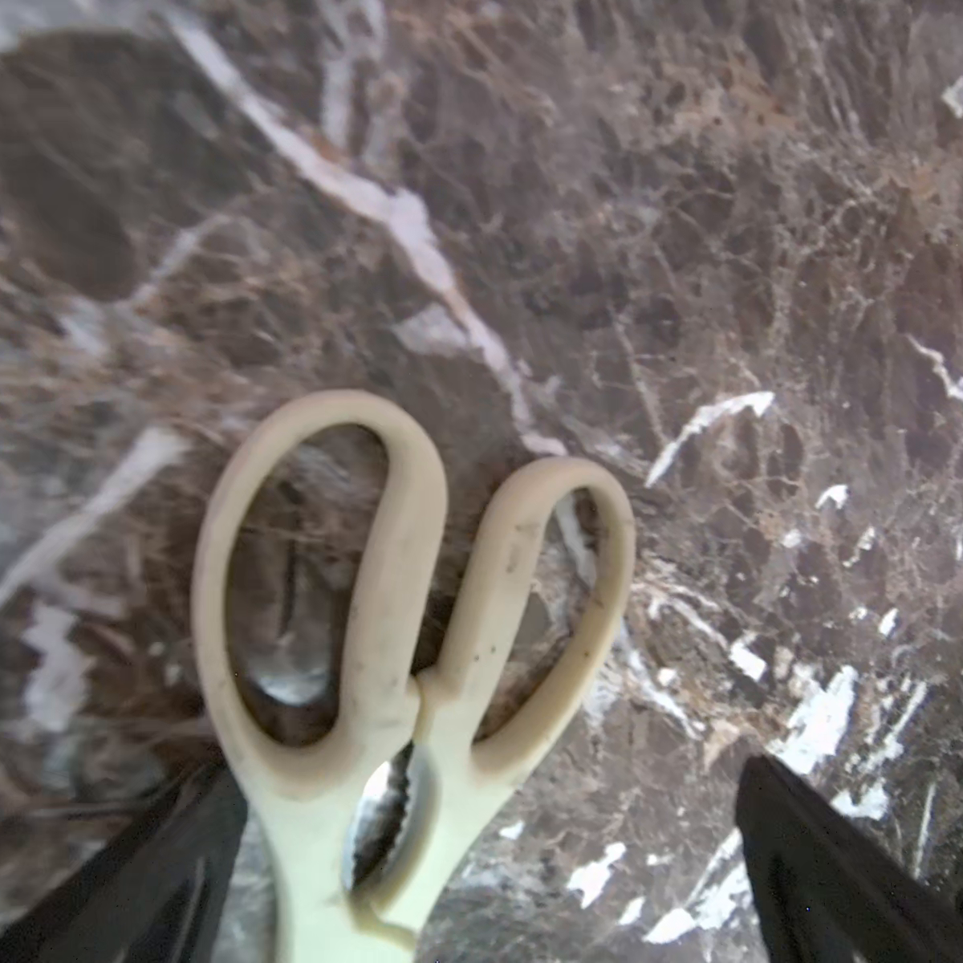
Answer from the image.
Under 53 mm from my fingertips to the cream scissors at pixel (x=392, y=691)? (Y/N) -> Y
